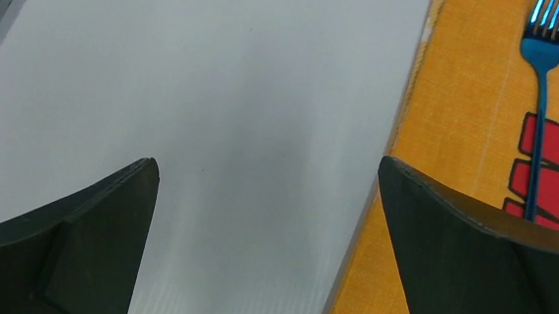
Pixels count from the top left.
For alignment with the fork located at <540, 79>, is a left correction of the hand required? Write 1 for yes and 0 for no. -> 0
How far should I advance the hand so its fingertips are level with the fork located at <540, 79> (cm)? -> 8.1 cm
